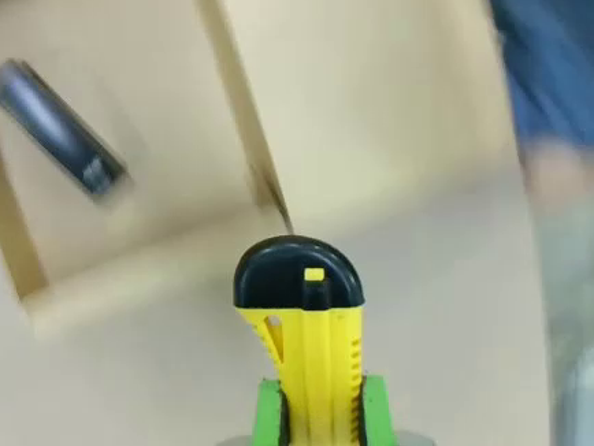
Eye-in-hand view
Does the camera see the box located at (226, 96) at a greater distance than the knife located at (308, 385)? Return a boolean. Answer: True
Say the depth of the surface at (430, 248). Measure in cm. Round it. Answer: 44 centimeters
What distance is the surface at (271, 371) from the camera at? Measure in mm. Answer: 408 millimeters
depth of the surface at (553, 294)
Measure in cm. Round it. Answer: 142 centimeters
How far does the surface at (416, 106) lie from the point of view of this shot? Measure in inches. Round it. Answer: 13 inches
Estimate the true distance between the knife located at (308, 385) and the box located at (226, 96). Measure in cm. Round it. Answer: 29 centimeters
